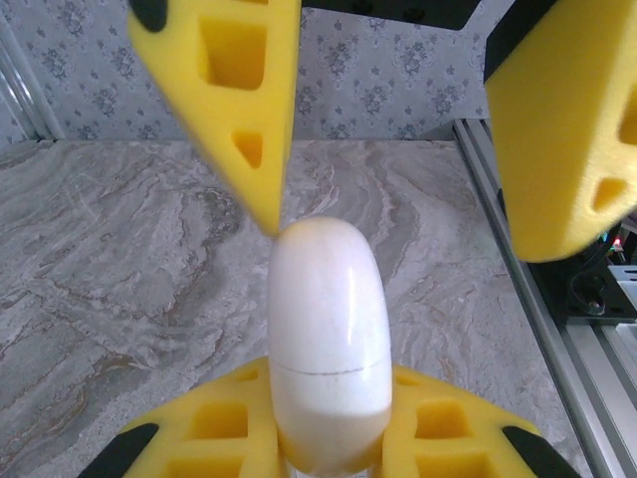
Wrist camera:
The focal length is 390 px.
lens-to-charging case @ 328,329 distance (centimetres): 5.7
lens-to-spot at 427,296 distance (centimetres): 36.8
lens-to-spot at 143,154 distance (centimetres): 58.8
